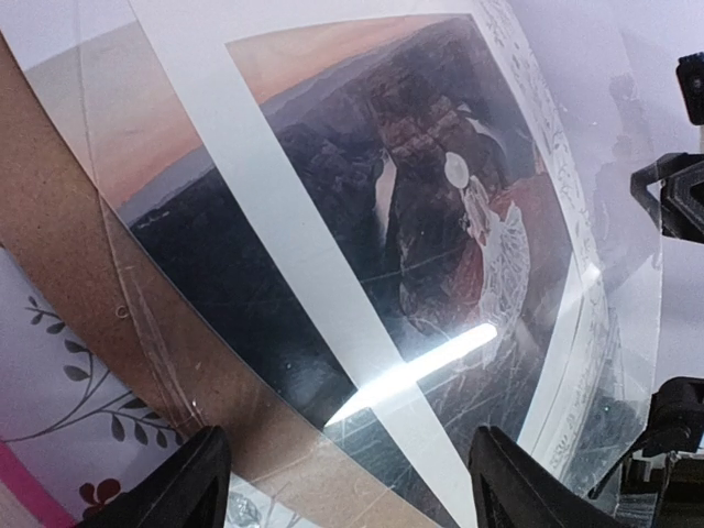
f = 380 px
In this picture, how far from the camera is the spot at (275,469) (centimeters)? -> 11.2 centimeters
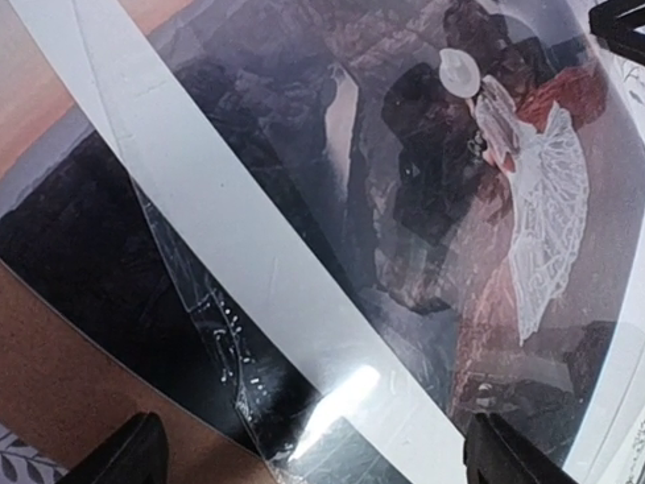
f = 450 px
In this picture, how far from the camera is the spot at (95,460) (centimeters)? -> 7.0 centimeters
